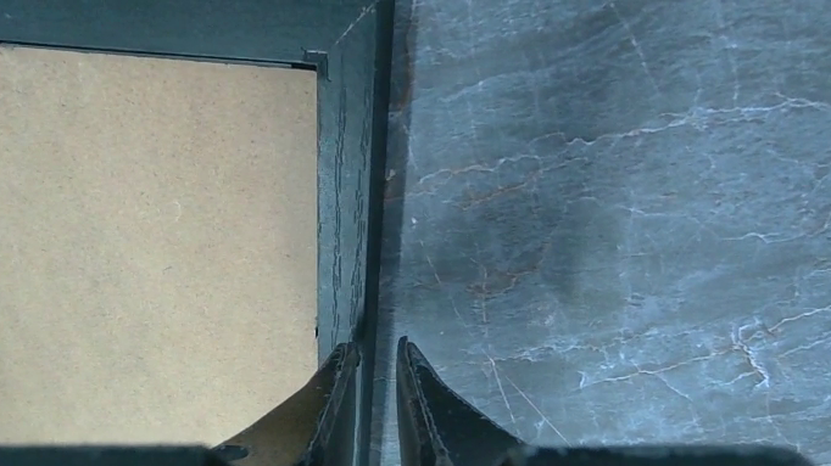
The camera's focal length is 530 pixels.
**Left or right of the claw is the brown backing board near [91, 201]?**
left

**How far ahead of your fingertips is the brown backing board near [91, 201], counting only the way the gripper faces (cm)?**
around 4.2 cm

